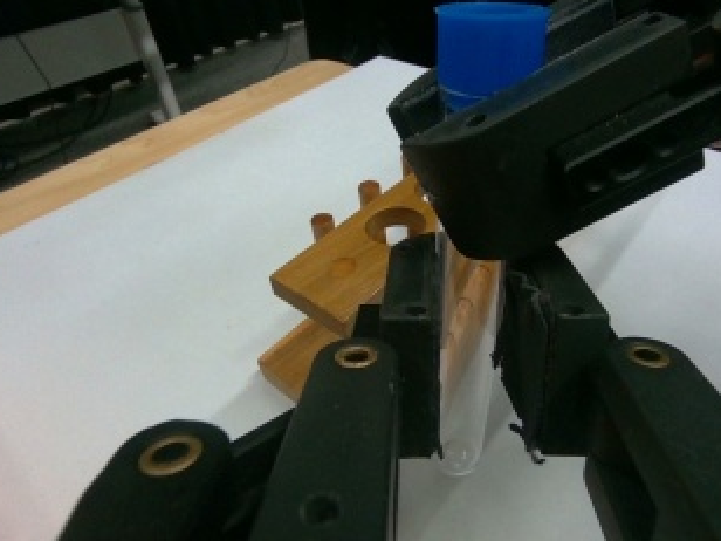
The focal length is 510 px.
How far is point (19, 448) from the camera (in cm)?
21.7
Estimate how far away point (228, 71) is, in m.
2.08
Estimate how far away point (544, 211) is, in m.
0.08
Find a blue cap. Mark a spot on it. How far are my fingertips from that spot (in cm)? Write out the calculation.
Where the fingertips would meet: pixel (467, 294), depth ≈ 11.4 cm
Blue cap: pixel (490, 31), depth ≈ 7.4 cm
Ahead = object depth - fingertip depth = 7.4 - 11.4 = -4.0 cm
Right of the fingertips ≈ 0.0 cm
Down from the fingertips ≈ -4.1 cm
Total distance = √(ahead² + right² + down²) = √((-4.0)² + 0.0² + (-4.1)²) = 5.7 cm
